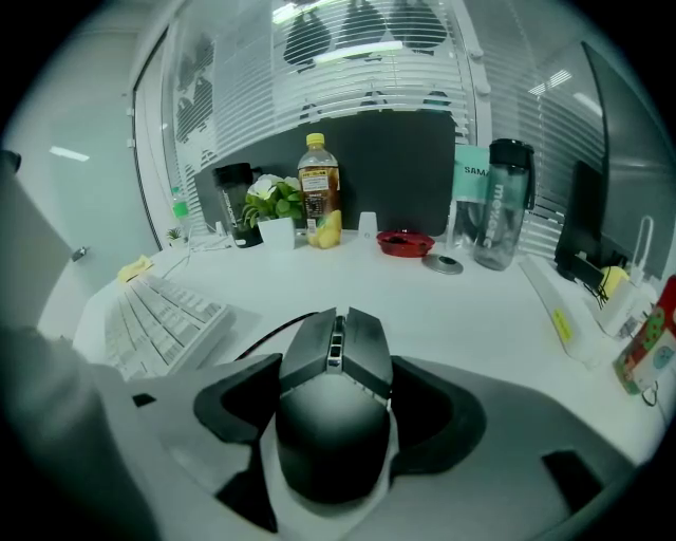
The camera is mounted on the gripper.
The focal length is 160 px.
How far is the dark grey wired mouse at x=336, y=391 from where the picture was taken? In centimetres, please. ~7.2 cm
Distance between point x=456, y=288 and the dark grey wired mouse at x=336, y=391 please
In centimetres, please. ~18.3 cm
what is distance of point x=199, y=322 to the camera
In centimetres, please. ~10.8 cm
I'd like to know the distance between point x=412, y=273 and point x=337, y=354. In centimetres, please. ~16.5 cm
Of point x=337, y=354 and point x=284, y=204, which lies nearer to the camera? point x=337, y=354
